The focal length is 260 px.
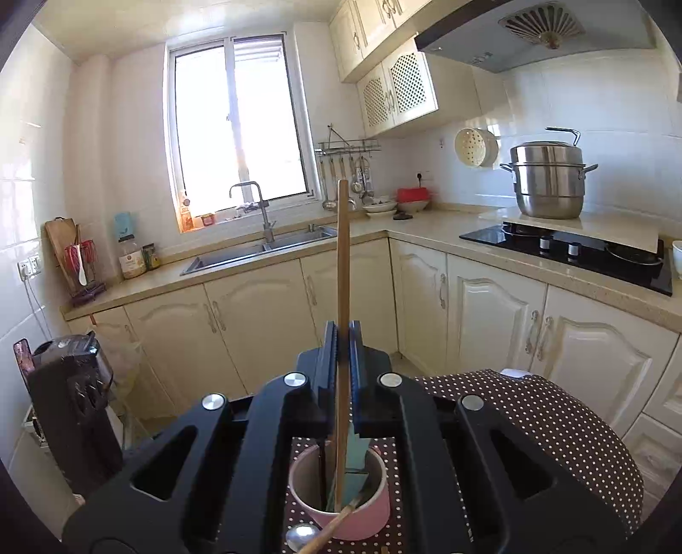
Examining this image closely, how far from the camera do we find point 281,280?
110.9cm

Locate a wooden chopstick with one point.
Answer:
(342, 256)

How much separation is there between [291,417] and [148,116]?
75.42 inches

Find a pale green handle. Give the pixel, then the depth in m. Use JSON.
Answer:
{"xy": [356, 456], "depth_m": 0.185}

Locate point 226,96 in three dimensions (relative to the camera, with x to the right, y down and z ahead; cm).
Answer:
(-79.5, -113.2, 139.7)

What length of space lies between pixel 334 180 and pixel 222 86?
3.517ft

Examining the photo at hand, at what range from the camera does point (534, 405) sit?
0.27 metres

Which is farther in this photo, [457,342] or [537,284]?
[457,342]

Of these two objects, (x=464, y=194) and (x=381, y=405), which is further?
(x=464, y=194)

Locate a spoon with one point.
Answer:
[303, 536]

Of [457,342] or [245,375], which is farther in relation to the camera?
[245,375]

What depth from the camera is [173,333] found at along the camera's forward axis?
97.4 cm

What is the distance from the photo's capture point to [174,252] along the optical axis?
140.0 centimetres

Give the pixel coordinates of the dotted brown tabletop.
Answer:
(554, 426)

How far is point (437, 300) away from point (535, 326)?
0.47m

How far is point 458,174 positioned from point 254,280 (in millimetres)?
1290

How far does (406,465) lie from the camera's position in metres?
0.05

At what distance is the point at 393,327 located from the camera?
54.77 inches

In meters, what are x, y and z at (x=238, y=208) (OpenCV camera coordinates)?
(-0.638, -0.333, 1.503)

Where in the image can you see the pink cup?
(369,521)

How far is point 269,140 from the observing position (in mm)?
1584

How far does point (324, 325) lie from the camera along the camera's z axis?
48.29 inches
